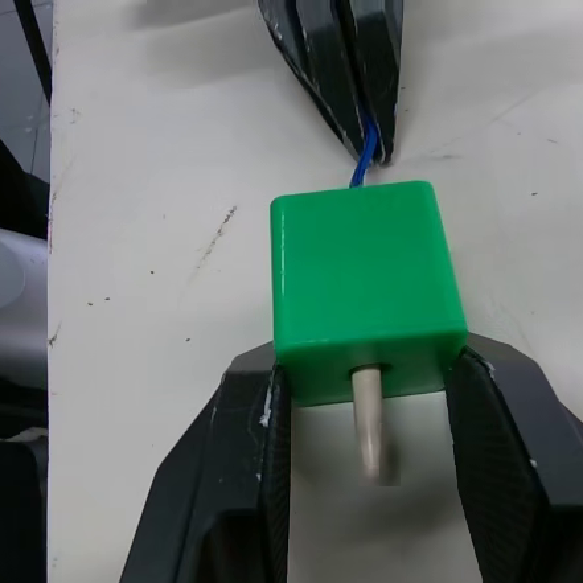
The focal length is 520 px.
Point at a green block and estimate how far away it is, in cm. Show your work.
Pixel: (365, 283)
Endpoints: (273, 303), (456, 282)
Size in the image = √((456 - 273)² + (303 - 282)²) = 184 px
Physical size ≈ 2.9 cm
Distance = focal length × physical size / size in the image = 520 × 2.9 / 184 = 8.2 cm
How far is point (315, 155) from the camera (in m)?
0.129
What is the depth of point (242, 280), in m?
0.117
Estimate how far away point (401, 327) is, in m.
0.078
